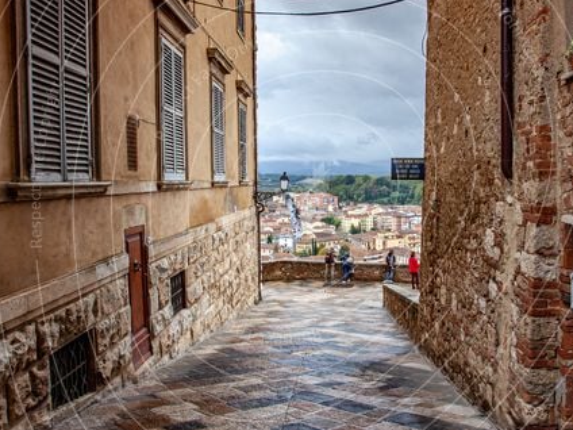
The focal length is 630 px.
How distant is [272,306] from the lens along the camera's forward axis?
15283 millimetres

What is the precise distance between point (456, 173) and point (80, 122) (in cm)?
421

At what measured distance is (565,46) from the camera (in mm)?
4546

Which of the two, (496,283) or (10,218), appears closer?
(10,218)

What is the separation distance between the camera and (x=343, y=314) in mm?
13685

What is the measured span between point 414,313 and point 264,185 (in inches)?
367

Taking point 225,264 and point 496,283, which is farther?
point 225,264

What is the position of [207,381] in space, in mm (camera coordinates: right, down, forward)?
(-863, 1839, 6927)

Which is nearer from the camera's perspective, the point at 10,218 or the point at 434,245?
the point at 10,218

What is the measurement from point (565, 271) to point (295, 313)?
9.71 m

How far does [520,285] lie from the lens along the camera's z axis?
492cm

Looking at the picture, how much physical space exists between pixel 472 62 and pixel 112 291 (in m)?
4.35

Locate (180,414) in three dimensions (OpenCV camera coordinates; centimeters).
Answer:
(-91, 172, 544)

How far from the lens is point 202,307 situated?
393 inches

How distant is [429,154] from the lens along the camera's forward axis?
9.23 metres

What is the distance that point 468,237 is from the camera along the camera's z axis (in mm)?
6814

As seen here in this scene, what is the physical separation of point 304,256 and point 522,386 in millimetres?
18712

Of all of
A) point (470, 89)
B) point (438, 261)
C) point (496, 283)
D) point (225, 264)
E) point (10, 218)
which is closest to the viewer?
point (10, 218)

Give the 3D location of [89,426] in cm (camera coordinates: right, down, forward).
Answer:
(-156, 169, 505)

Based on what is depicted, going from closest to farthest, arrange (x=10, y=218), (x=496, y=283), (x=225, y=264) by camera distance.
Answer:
(x=10, y=218) < (x=496, y=283) < (x=225, y=264)

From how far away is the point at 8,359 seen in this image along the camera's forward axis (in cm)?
434

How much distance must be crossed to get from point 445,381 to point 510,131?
3218 mm

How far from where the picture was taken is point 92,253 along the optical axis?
5.78m
